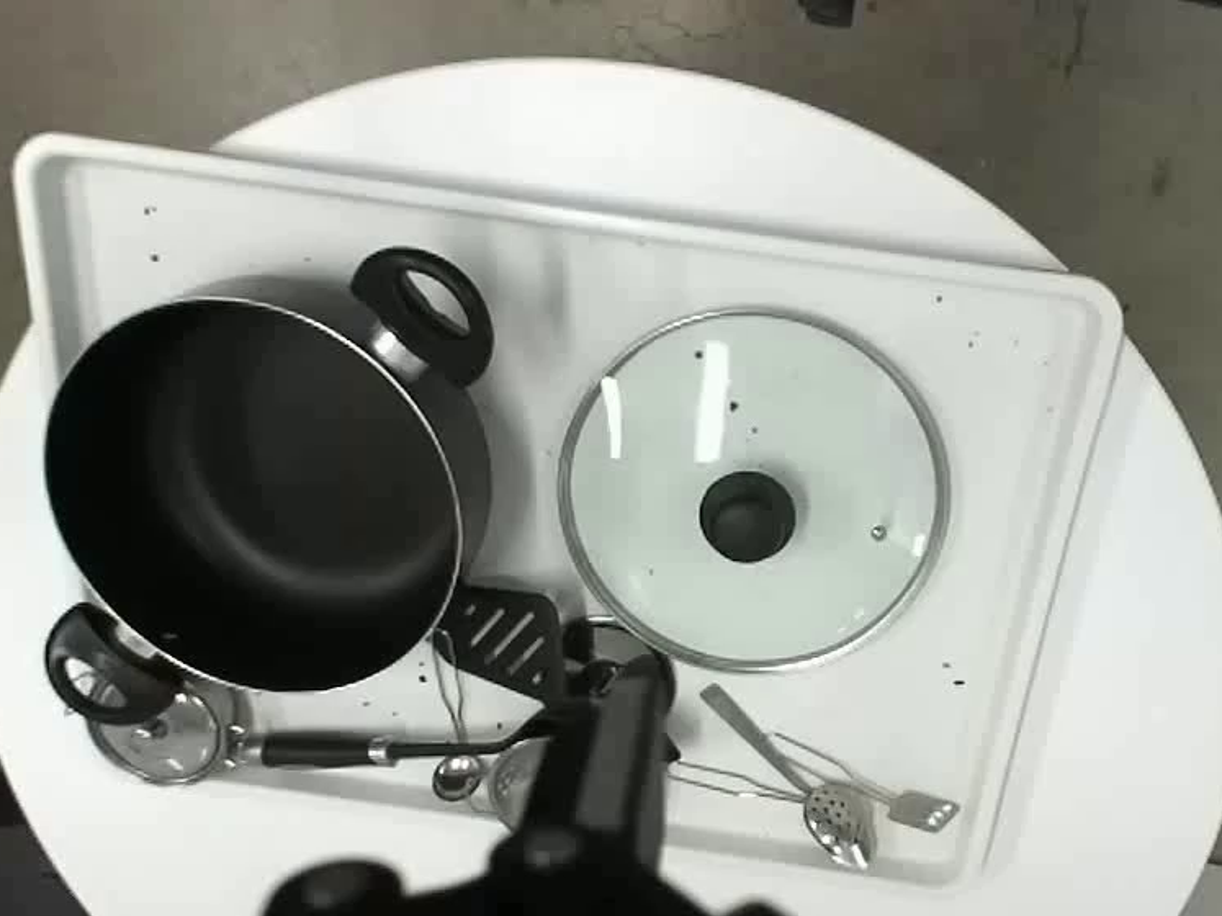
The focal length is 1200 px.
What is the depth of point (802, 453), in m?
0.755
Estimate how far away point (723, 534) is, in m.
0.728
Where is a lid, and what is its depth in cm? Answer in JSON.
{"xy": [759, 393], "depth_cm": 74.2}
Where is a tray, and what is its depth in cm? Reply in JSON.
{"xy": [1021, 442], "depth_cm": 73.4}
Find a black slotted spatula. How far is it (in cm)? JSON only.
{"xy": [501, 643], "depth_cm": 81.4}
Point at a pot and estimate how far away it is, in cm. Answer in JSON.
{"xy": [269, 493], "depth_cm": 80.9}
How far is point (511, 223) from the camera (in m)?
0.709
